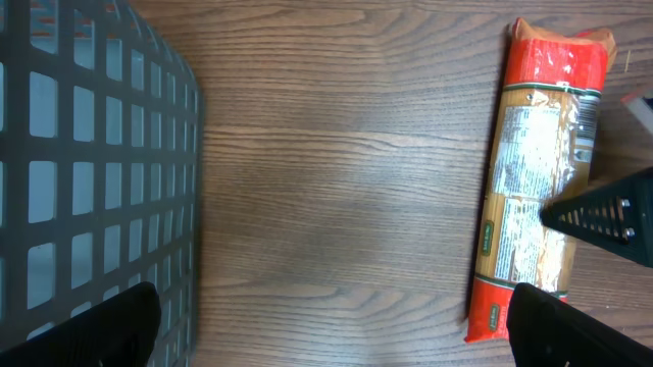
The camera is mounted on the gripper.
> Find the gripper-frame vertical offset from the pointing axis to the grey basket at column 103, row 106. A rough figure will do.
It's 3 cm up.
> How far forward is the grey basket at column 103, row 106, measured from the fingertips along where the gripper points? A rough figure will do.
Around 12 cm to go.
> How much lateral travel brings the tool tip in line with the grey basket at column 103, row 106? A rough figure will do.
About 13 cm to the left.
